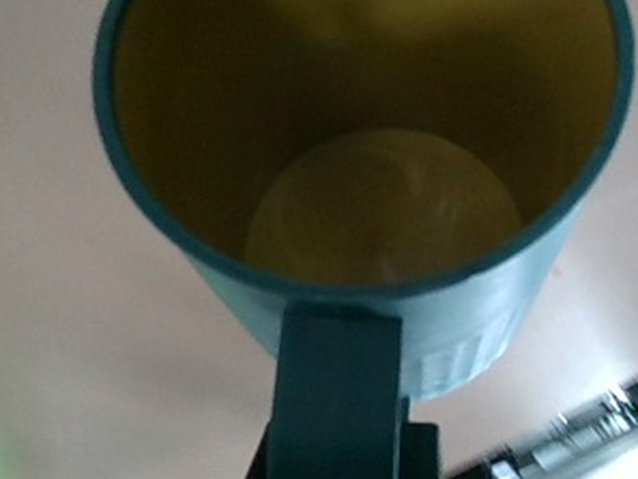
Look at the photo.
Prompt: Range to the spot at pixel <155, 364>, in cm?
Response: 89.5 cm

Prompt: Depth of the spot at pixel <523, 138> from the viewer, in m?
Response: 0.171 m

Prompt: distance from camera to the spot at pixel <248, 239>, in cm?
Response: 18.9 cm

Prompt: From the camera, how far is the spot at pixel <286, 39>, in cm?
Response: 16.6 cm

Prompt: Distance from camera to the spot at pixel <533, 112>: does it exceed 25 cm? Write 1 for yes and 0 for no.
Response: 0

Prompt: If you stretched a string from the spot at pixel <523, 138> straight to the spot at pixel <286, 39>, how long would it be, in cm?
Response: 5.3 cm

